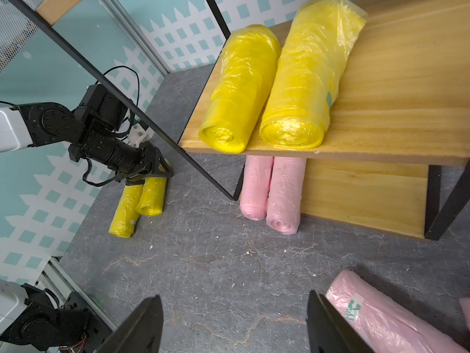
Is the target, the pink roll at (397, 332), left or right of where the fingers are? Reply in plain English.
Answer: The pink roll at (397, 332)? right.
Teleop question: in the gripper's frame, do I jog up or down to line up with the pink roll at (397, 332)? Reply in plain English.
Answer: Move down.
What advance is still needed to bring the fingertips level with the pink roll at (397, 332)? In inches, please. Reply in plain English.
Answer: Approx. 2.8 inches.
